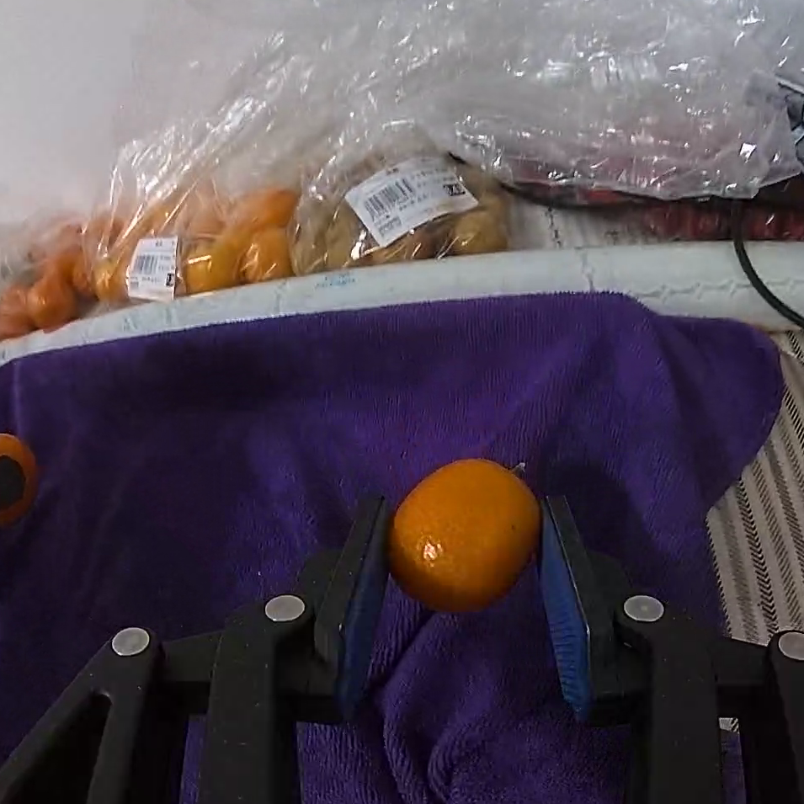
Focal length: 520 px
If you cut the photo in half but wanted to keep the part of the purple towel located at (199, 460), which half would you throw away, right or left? Right.
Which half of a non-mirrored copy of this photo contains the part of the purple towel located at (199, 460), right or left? Left.
